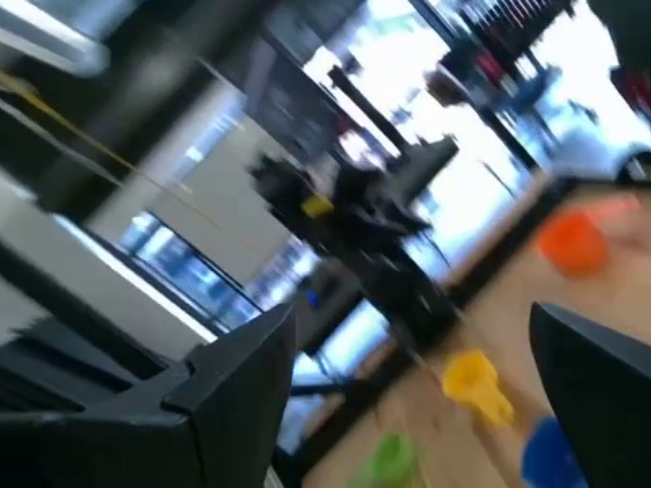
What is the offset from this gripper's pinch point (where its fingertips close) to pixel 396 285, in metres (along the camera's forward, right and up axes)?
(0.635, 0.099, -0.051)

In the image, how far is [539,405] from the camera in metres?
0.48

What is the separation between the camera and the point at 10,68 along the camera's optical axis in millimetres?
3180

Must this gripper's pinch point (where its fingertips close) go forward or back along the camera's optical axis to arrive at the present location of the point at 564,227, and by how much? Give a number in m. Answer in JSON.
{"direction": "forward", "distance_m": 0.485}

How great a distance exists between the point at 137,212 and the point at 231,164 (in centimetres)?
79.0

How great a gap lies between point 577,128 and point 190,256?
2.93 metres

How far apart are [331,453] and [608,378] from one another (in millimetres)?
791

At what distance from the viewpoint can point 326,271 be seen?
142.2cm

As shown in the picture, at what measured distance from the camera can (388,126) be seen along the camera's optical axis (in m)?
1.56

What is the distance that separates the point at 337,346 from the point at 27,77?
3203 mm

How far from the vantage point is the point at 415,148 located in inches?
51.36

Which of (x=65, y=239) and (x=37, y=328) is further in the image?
(x=65, y=239)

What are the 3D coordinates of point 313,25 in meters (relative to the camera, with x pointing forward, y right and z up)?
(3.114, -0.073, 1.535)

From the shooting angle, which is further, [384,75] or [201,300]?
[201,300]

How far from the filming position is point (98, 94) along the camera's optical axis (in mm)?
3228

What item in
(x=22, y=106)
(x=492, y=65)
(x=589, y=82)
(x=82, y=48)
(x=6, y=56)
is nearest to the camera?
(x=82, y=48)

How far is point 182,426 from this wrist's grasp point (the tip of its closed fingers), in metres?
0.06

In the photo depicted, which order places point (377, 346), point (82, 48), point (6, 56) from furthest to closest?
point (6, 56), point (82, 48), point (377, 346)

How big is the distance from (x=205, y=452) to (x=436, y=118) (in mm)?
3223

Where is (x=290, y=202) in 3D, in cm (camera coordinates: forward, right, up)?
(58.4, -4.3, 5.4)

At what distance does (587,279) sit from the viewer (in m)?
0.56

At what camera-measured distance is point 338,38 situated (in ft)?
10.27

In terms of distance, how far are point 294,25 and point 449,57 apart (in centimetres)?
116.5

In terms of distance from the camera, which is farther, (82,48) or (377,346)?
(82,48)

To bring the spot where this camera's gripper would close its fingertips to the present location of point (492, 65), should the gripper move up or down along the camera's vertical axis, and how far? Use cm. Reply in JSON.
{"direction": "up", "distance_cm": 103.3}

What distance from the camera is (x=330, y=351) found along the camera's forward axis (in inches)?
44.68

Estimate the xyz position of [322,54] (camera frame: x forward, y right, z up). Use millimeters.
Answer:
(3162, -15, 1348)
